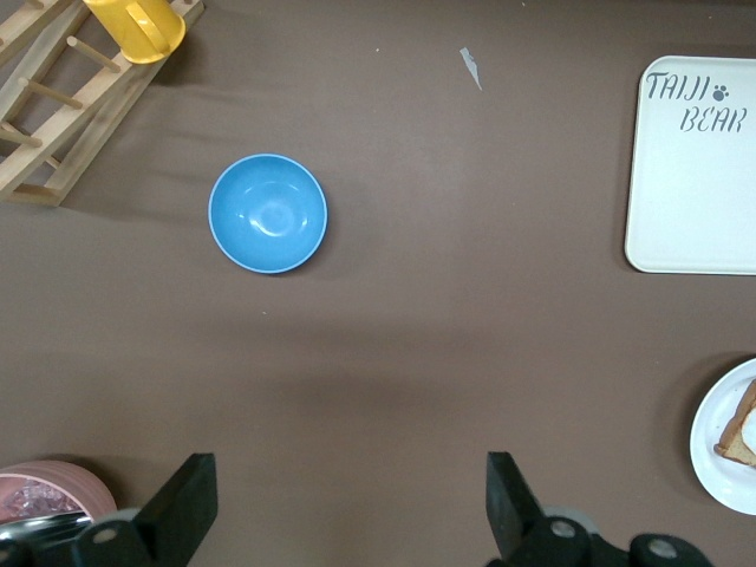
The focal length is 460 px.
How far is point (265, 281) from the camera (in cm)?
57.6
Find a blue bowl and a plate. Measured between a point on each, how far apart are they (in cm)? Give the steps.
Blue bowl: pixel (266, 209), depth ≈ 55.4 cm
Plate: pixel (728, 481), depth ≈ 61.0 cm
Difference in the image plane ≈ 70.2 cm
Depth difference = 61.0 − 55.4 = 5.6 cm
Distance = √(difference in the image plane² + depth difference²) = √(70.2² + 5.6²) = 70.4 cm
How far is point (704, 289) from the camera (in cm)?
59.4
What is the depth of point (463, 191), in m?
0.569
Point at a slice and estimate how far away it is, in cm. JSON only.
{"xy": [736, 445], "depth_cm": 59.6}
